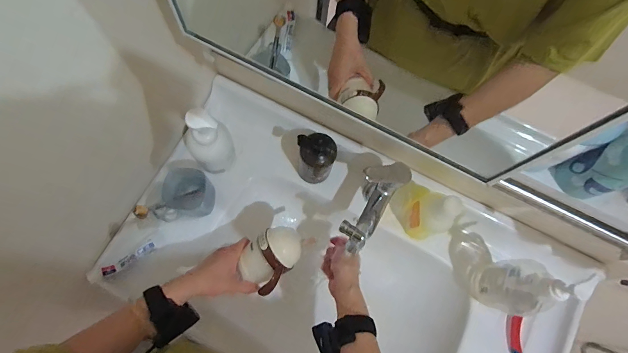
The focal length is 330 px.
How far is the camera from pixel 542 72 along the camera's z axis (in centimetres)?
54.4

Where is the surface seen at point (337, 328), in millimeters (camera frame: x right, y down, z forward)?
(34, 224, 486)

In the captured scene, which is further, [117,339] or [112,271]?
[112,271]

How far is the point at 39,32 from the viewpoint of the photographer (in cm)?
33.8

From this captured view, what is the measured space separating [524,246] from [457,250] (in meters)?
0.113

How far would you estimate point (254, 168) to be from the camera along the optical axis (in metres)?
0.683

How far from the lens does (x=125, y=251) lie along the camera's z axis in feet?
1.966

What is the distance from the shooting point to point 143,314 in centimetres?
43.0

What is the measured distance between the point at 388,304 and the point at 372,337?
22.9 cm

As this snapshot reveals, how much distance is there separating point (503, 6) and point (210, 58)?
45.3 cm

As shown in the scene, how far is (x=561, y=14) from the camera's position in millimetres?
500

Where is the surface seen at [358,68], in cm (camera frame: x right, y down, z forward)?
(8.6, -21.1, 65.0)

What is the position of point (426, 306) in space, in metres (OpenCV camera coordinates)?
(0.216, 0.253, 0.652)

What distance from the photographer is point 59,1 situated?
340 millimetres

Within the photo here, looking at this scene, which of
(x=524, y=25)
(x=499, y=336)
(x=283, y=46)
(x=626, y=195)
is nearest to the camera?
(x=626, y=195)

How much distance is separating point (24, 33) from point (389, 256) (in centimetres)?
67.7

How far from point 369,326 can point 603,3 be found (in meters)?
0.542

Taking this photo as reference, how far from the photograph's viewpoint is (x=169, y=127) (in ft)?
1.964

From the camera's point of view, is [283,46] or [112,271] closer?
[112,271]

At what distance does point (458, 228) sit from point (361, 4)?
47.3cm

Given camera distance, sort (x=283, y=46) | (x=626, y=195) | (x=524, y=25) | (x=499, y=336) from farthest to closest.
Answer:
(x=283, y=46)
(x=499, y=336)
(x=524, y=25)
(x=626, y=195)

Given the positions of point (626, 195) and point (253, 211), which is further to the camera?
point (253, 211)

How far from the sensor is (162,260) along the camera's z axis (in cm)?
61.6
